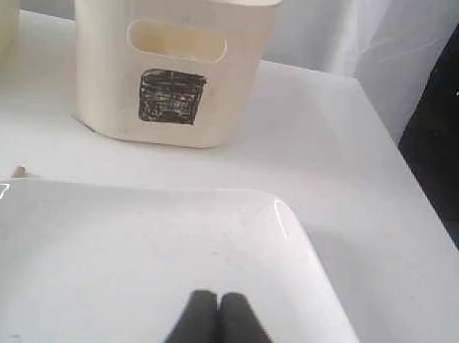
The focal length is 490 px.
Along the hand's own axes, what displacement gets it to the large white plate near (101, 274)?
Left: 7.8 cm, then down: 9.8 cm, then forward: 19.8 cm
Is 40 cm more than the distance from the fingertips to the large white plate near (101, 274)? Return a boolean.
True
